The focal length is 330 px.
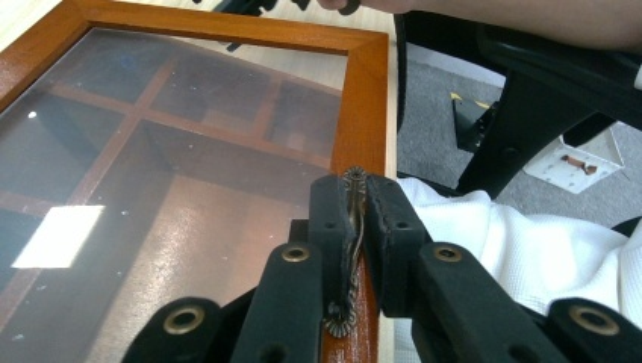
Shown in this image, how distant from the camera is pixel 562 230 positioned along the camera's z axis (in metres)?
0.300

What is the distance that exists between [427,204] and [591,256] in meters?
0.149

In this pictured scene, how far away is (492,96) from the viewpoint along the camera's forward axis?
5.503ft

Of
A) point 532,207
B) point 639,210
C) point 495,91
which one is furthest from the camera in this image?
point 495,91

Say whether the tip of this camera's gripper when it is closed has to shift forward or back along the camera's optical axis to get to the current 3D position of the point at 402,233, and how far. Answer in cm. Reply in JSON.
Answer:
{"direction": "back", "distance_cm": 3.7}

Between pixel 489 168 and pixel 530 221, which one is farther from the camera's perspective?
pixel 489 168

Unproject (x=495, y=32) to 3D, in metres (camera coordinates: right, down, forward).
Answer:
(0.176, -0.151, 0.329)

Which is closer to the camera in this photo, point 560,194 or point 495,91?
point 560,194

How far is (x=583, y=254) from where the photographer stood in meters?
0.290

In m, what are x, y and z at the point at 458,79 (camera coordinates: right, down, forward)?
(0.699, -0.524, 1.673)

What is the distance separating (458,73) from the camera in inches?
66.88

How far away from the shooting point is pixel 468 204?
0.304 metres

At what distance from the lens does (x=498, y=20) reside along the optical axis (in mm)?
310

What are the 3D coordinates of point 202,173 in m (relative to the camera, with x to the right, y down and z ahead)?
(-0.065, -0.005, 0.179)

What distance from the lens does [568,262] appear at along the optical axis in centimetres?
28.1

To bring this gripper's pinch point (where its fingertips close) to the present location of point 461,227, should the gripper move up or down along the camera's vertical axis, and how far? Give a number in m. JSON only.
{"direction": "down", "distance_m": 0.033}

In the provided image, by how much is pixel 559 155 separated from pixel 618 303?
122.0 cm

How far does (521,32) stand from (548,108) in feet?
0.314

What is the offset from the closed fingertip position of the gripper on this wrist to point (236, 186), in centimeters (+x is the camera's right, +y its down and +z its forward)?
(-5.5, -0.5, 6.4)

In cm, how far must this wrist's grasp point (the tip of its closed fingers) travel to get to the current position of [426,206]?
21.4

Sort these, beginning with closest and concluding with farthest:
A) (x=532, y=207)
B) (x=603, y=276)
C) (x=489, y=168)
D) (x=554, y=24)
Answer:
(x=603, y=276) < (x=554, y=24) < (x=489, y=168) < (x=532, y=207)

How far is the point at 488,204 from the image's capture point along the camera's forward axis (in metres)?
0.309

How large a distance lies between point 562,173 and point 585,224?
123.1 centimetres

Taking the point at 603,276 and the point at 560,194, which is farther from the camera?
the point at 560,194

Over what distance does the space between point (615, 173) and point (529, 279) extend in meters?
1.753

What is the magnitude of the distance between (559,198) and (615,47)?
1.257 metres

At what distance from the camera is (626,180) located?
151.3 centimetres
